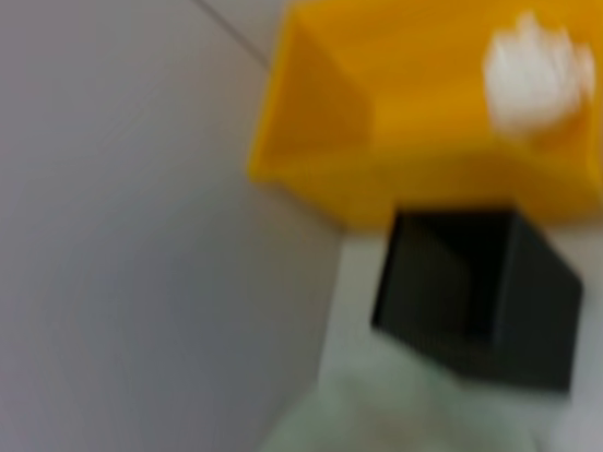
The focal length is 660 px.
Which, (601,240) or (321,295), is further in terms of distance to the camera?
(321,295)

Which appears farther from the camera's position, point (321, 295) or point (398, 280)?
point (321, 295)

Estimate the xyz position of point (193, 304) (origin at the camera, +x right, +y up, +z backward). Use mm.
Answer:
(-68, -50, -420)

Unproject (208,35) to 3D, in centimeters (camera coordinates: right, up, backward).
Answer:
(-6.2, 12.7, -44.6)

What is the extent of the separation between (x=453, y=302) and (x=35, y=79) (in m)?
0.28

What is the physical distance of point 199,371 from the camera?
41.9 centimetres

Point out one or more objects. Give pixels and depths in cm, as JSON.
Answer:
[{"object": "trash can", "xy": [415, 180], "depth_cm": 41.1}, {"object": "pen holder", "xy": [477, 295], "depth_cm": 44.5}, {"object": "paper ball", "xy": [536, 69], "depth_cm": 43.2}]

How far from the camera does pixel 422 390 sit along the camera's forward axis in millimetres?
431

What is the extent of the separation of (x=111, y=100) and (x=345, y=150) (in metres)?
0.21

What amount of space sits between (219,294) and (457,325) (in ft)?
0.51

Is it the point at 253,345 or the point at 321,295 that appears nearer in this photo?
the point at 253,345

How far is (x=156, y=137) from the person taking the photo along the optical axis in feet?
1.33

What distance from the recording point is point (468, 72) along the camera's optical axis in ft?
1.65

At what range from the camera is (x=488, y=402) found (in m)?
0.42

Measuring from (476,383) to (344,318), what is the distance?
0.13m

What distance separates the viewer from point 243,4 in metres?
0.47

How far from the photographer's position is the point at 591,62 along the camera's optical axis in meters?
0.43

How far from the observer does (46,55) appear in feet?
1.16
